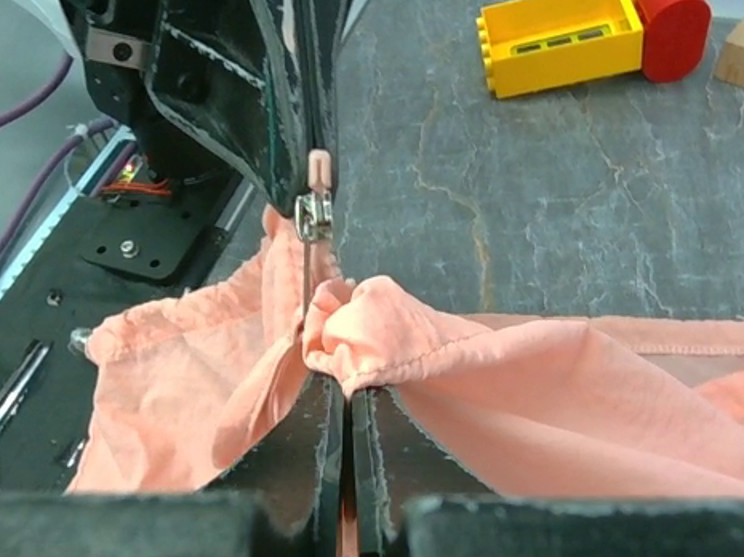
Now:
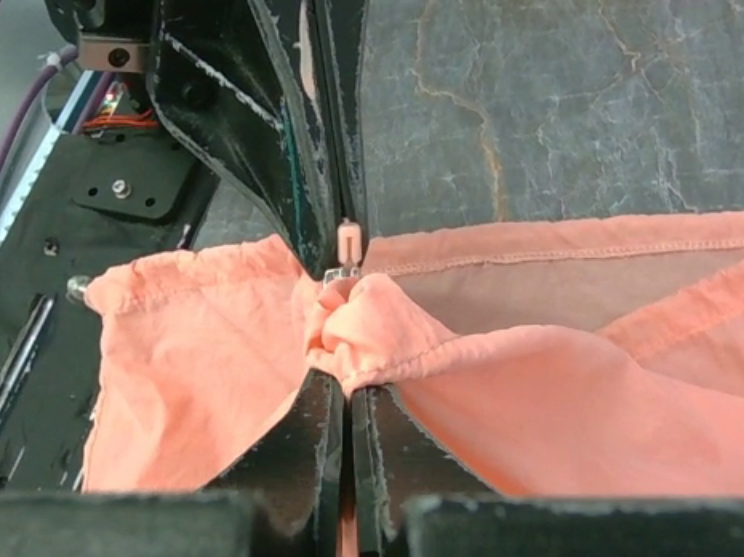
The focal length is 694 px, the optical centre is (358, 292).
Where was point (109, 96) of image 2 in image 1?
[129, 167]
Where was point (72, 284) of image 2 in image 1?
[75, 335]
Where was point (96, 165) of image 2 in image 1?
[108, 226]
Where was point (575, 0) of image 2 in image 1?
[565, 118]
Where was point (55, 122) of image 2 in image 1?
[74, 185]
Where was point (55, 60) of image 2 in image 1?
[82, 130]
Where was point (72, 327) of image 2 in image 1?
[64, 374]
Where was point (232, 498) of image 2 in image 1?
on the gripper
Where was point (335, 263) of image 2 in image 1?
moved
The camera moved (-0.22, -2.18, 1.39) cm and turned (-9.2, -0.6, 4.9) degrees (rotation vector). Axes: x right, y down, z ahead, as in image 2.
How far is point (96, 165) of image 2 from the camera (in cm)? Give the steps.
Match in image 1: (108, 226)
Lens distortion: small
Without the rotation = (108, 226) rotated by (9.2, 0.6, -4.9) degrees = (100, 134)
Disparity in y = 134 − 165 = -31 px
Pixels from centre = 134 − 292 = -158 px
Depth = (focal length × move down − pixels from centre × move ahead) ÷ disparity = (694 × (-2.18) − (-158) × 1.39) ÷ (-31) = (-1512.92 − (-219.62)) ÷ (-31) = -1293.3 ÷ (-31) = 41.7 cm
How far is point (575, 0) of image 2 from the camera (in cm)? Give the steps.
Match in image 1: (565, 118)
Lens distortion: small
Without the rotation = (565, 118) rotated by (9.2, 0.6, -4.9) degrees = (564, -26)
Disparity in y = -26 − 0 = -26 px
Pixels from centre = -26 − 292 = -318 px
Depth = (focal length × move down − pixels from centre × move ahead) ÷ disparity = (694 × (-2.18) − (-318) × 1.39) ÷ (-26) = (-1512.92 − (-442.02)) ÷ (-26) = -1070.9 ÷ (-26) = 41.2 cm
